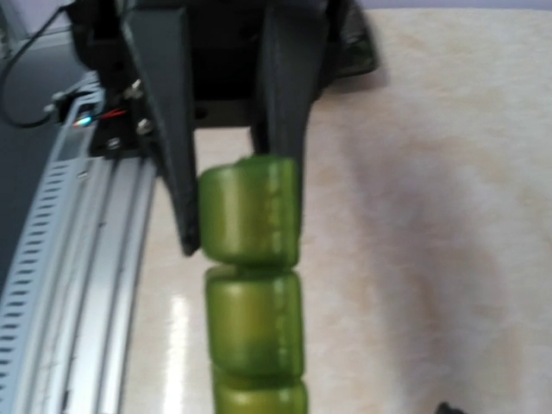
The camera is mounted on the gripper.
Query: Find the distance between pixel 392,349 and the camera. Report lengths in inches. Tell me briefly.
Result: The camera is separated from pixel 392,349 by 12.2 inches.
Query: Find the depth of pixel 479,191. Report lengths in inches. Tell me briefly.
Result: The distance from the camera to pixel 479,191 is 15.2 inches.
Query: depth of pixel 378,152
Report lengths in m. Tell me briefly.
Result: Relative to the camera, pixel 378,152 sits at a depth of 0.427 metres.
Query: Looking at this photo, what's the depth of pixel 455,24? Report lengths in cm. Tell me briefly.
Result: In camera coordinates, pixel 455,24 has a depth of 56.2 centimetres.
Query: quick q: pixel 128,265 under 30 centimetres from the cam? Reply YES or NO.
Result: NO.
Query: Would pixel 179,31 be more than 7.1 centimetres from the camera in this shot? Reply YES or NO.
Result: YES.
